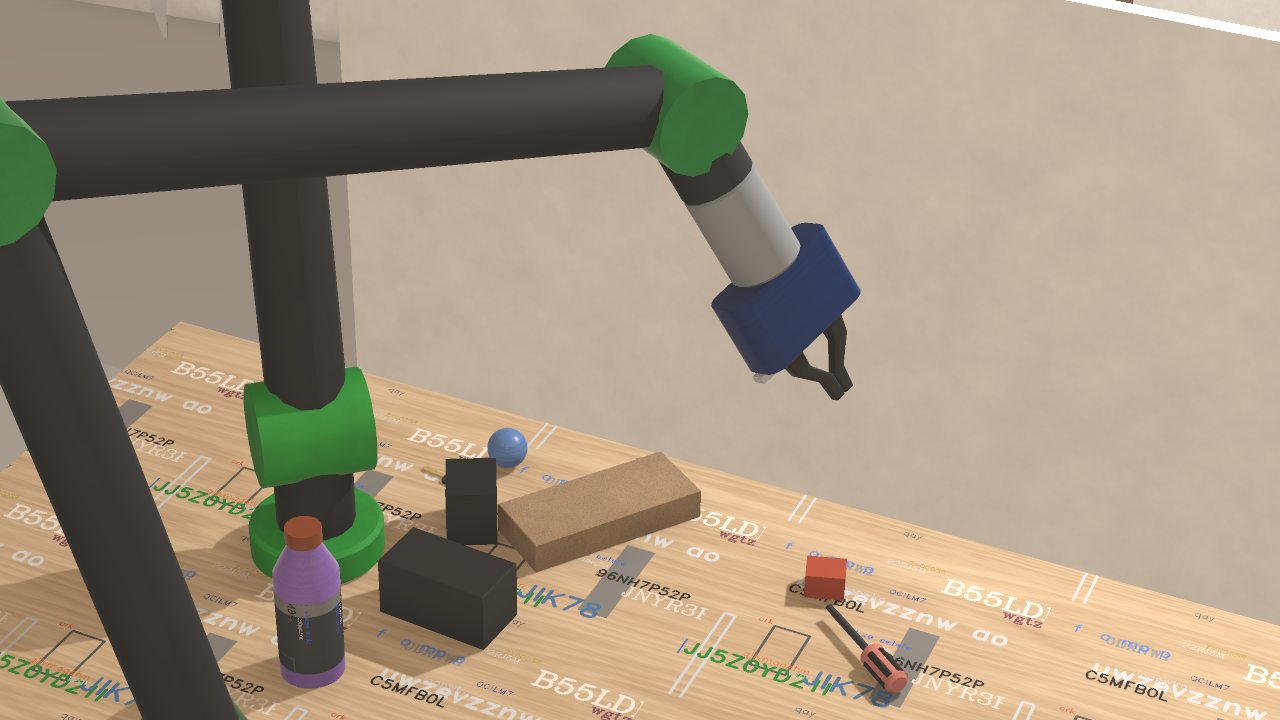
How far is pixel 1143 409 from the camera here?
244.0 centimetres

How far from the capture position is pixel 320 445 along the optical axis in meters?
2.027

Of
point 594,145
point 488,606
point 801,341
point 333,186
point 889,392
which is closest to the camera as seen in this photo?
point 594,145

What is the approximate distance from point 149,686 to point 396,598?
0.475 metres

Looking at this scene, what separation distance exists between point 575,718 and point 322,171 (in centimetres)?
61.9

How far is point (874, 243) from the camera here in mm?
2478

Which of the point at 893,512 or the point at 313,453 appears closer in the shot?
the point at 313,453

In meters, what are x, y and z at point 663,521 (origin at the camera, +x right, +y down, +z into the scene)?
(0.021, 0.145, 2.166)

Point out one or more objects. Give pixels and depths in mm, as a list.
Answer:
- screwdriver [874, 658]: 1992 mm

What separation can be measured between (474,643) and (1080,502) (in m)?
0.790

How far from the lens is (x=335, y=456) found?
6.680 feet

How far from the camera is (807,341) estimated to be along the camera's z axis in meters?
1.820

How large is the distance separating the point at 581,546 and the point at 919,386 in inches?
21.96

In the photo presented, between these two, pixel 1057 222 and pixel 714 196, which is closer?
pixel 714 196

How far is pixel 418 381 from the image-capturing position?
284.2cm

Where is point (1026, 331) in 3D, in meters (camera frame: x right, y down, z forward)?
(0.394, -0.029, 2.453)

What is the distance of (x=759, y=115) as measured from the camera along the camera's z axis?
2461 millimetres

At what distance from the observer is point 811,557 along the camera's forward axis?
2102 mm
